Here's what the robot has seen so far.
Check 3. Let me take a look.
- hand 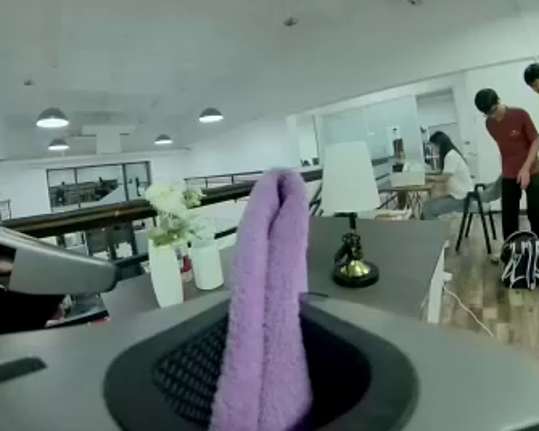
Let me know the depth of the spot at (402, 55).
2.93m
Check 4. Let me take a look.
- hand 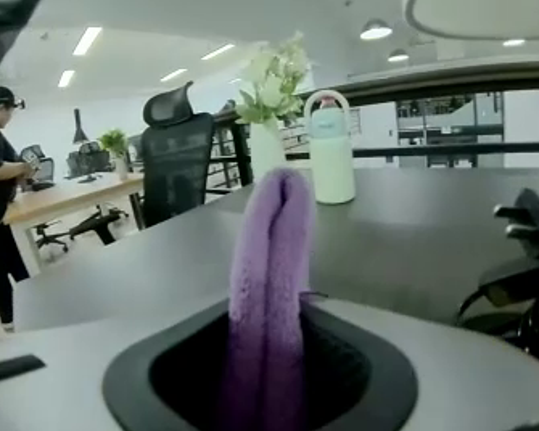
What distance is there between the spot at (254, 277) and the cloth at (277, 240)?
0.02m
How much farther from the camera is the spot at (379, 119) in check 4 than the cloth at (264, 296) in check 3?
6.44m
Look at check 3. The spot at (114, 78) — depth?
3.85m
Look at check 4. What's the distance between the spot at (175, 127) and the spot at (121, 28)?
1.90m
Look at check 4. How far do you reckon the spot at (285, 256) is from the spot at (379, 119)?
7.77m
